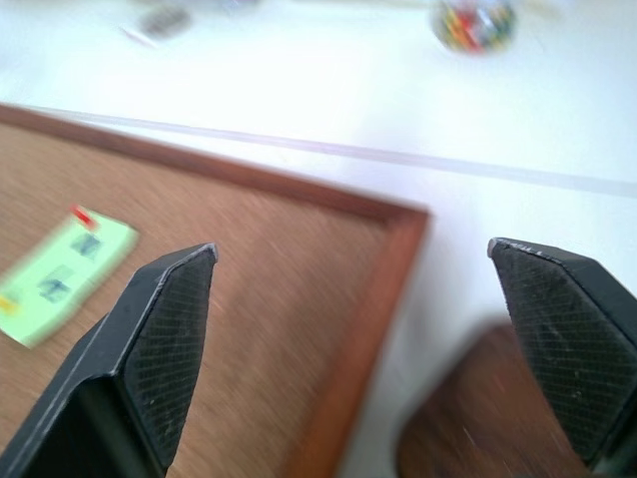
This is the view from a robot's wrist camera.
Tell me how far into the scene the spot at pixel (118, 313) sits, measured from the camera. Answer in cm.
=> I'd estimate 6.5 centimeters.
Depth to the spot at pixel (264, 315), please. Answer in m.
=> 0.183 meters from the camera.
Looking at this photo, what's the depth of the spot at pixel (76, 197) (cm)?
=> Roughly 25.2 centimeters.
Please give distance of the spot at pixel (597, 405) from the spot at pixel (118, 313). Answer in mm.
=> Looks like 82 millimeters.
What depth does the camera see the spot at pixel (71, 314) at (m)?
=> Looks like 0.197 meters.
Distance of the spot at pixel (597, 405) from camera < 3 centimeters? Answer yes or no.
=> No.
